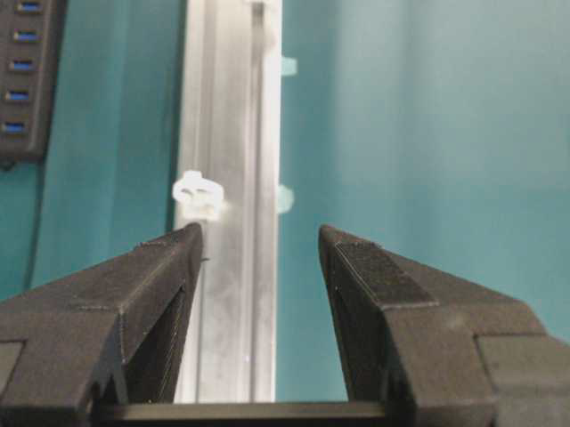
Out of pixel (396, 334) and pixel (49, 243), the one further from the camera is pixel (49, 243).
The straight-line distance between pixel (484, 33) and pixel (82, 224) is 29.9 centimetres.
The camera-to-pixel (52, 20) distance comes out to 37.0 centimetres.
